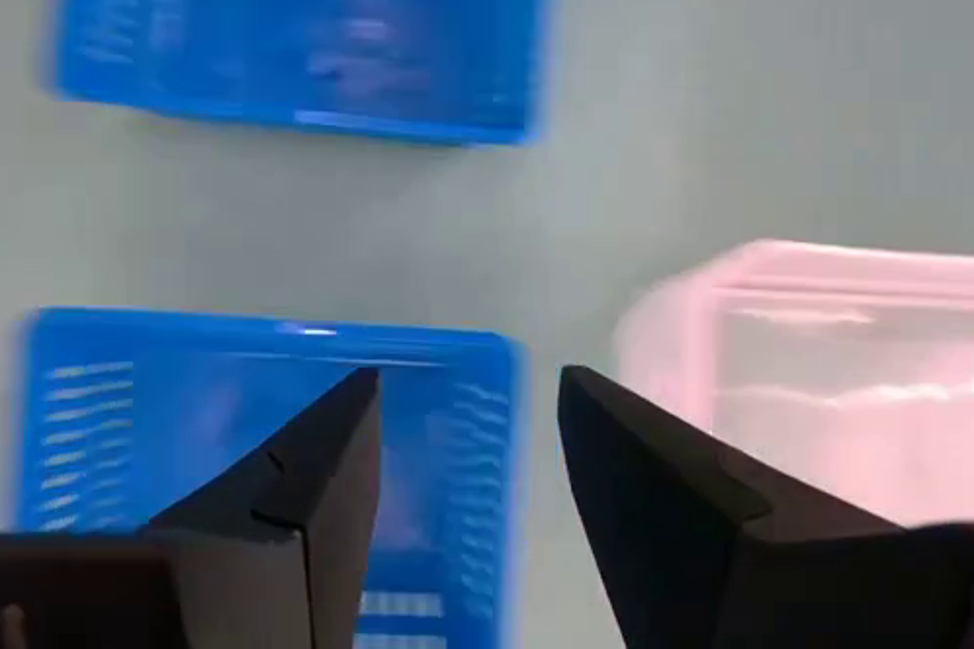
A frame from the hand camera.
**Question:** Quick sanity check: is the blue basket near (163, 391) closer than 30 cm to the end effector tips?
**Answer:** yes

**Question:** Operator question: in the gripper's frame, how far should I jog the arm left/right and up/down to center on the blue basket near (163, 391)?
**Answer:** left by 11.2 cm, down by 6.3 cm

